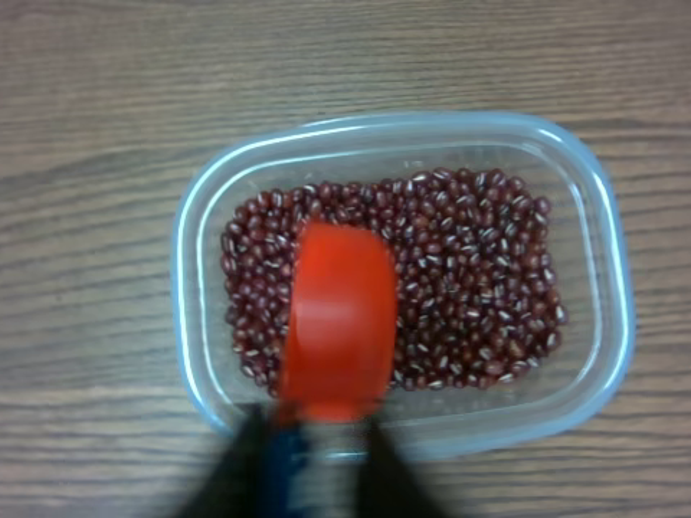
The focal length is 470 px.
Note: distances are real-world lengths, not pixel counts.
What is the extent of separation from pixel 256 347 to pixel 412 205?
0.088 meters

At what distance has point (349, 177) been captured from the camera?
7.68 inches

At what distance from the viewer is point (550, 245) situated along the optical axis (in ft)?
0.649

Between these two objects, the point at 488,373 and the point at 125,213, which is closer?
the point at 488,373

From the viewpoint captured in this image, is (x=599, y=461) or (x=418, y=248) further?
(x=599, y=461)

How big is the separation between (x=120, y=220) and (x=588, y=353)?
217 millimetres

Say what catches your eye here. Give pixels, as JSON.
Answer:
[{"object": "red scoop", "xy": [340, 324]}, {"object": "clear tub", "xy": [592, 308]}]

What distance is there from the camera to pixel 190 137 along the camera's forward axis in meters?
0.237

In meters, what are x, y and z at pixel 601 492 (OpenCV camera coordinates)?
(0.123, 0.113, 0.231)

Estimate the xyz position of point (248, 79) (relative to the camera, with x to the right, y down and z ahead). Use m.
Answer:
(-0.051, -0.094, 0.241)

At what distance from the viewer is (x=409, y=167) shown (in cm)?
19.5

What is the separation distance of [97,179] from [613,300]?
0.777 ft

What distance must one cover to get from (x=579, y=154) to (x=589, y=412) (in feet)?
0.290

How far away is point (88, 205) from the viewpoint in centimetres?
23.1

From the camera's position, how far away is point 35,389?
222 mm

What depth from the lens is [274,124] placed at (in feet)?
0.786

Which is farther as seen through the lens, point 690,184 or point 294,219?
point 690,184

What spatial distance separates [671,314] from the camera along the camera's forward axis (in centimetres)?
24.1
